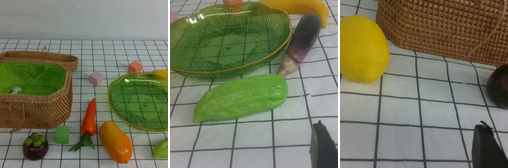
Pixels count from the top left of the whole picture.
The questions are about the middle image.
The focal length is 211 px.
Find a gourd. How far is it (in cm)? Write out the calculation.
Position in the image: (241, 98)
Edges: (194, 110), (287, 86)
Size in pixels = √((287 − 194)² + (110 − 86)²) = 96 px
Actual size ≈ 12.3 cm
Distance from the camera = focal length × actual size / size in pixels = 211 × 12.3 / 96 = 27.0 cm
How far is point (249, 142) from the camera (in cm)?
25.3
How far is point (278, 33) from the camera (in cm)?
42.0
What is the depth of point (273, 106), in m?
0.272
